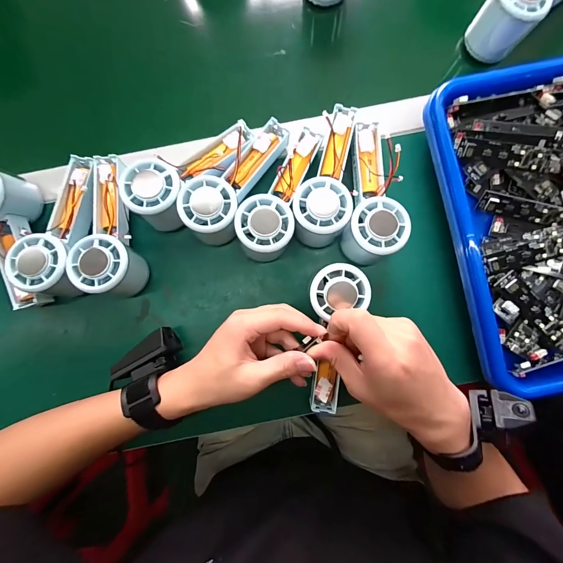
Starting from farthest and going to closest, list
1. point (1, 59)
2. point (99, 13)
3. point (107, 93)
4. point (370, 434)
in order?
point (107, 93)
point (99, 13)
point (1, 59)
point (370, 434)

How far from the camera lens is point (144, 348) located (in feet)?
0.995

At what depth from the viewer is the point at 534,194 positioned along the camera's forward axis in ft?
0.989

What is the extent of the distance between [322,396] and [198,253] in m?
0.210

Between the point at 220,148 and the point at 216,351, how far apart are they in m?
0.214

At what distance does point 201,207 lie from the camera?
281 mm

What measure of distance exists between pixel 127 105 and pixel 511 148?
149.1 centimetres

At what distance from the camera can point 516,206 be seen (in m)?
0.305

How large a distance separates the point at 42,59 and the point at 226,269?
116.8 centimetres

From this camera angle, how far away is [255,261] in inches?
13.23

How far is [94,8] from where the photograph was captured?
3.346 feet

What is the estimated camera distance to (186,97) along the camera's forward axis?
136.8 cm

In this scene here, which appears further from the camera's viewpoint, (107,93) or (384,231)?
(107,93)

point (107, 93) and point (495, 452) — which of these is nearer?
point (495, 452)

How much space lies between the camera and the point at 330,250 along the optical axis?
0.339 meters

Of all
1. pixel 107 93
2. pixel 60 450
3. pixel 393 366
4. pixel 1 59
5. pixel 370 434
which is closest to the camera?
pixel 393 366

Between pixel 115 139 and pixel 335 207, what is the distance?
4.638 ft

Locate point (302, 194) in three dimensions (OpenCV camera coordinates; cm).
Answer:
(2.1, -8.5, 28.5)

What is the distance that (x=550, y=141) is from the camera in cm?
29.0

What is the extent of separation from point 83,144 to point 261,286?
130.3 centimetres

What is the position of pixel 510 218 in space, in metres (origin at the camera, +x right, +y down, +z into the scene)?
(0.247, -0.069, 0.316)

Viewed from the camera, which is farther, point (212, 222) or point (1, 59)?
point (1, 59)

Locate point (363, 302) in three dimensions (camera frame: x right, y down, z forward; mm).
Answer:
(78, 20, 279)
